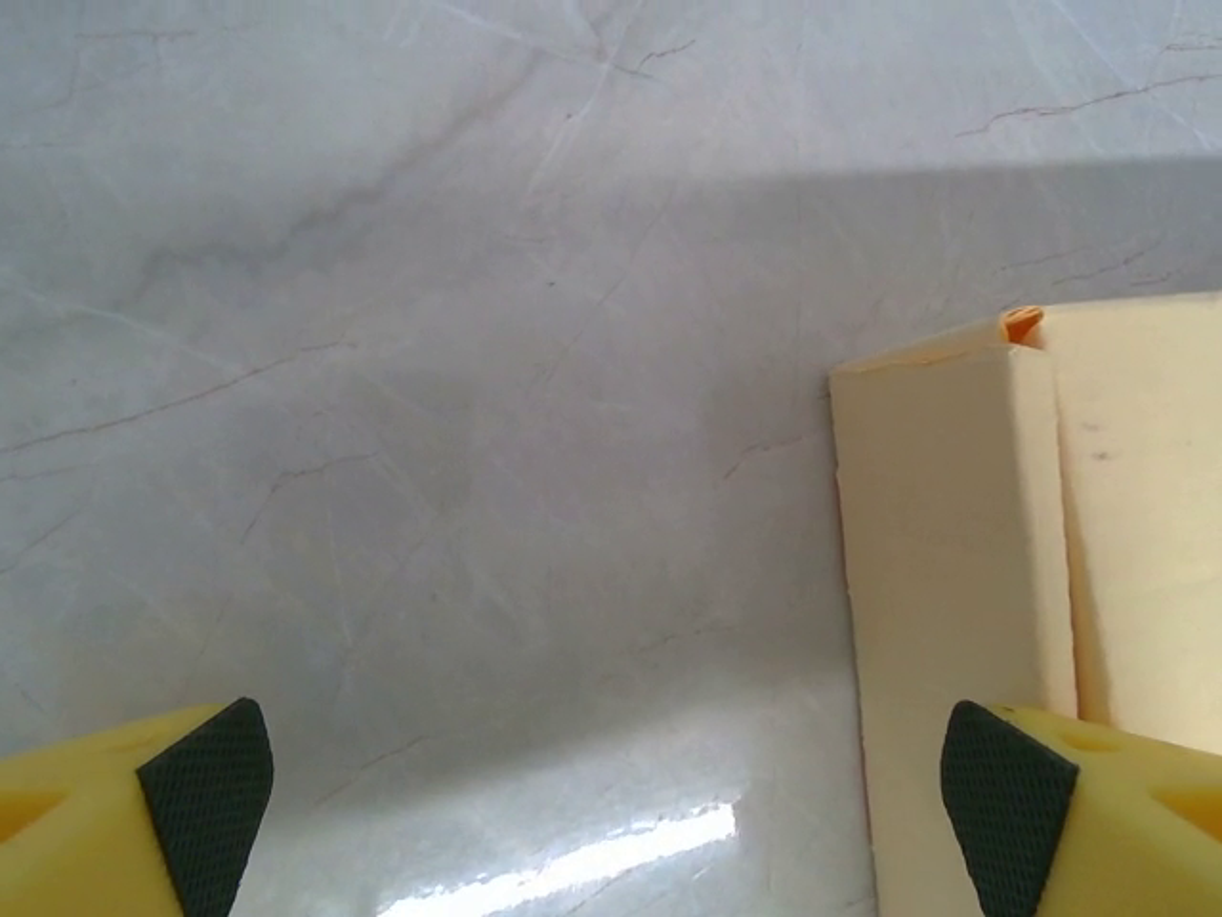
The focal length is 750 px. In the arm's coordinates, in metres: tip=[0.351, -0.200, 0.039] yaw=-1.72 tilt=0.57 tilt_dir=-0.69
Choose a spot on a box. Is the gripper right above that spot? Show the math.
Box: at (1032, 554)
Spot straight below the gripper: (560, 698)
Offset right in the image ≈ 0.046 m
Offset up in the image ≈ 0.024 m
Image right, in the arm's axes = (cos(yaw), sin(yaw)) = (cos(-1.72), sin(-1.72)) = (-0.149, -0.989)
Image up, in the arm's axes = (-sin(yaw), cos(yaw)) = (0.989, -0.149)
Move = offset right · image right + offset up · image up = 0.046 · (-0.149, -0.989) + 0.024 · (0.989, -0.149) = (0.017, -0.049) m
Goal = tip + move = (0.351, -0.200) + (0.017, -0.049) = (0.368, -0.249) m
Length of the move = √(0.017² + (-0.049)²) = 0.052 m
Lined up (within 0.02 m)? 0.052 ≥ 0.02, so no
